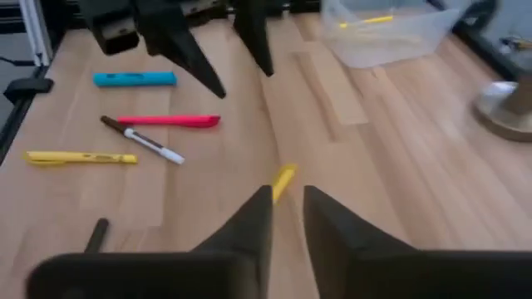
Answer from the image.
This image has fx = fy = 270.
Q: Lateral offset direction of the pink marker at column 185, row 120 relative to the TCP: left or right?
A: left
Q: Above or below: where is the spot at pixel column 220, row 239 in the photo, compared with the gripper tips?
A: below
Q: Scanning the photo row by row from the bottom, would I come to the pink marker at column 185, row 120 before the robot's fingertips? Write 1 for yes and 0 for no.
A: 0
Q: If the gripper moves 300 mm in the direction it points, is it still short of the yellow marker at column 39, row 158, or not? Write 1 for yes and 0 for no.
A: 0
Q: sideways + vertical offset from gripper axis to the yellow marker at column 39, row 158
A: 273 mm left, 62 mm down
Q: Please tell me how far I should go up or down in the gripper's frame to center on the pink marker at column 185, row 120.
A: 31 mm down
